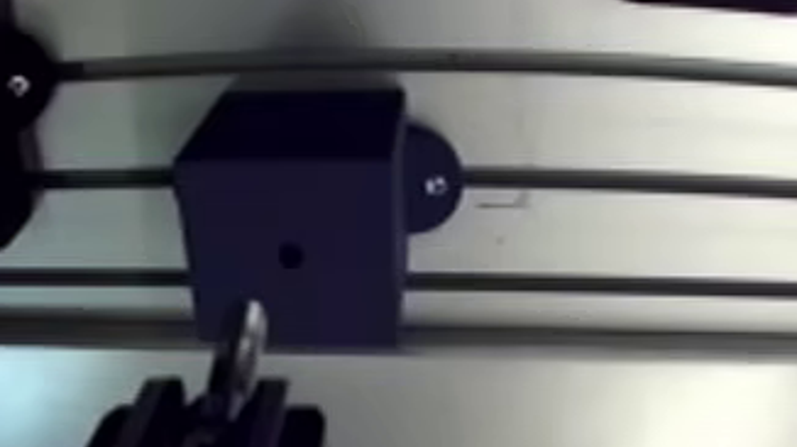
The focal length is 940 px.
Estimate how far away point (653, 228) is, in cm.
38.5
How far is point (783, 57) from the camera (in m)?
0.34
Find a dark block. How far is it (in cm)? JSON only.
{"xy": [289, 159], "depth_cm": 30.7}
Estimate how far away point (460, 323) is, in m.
0.42
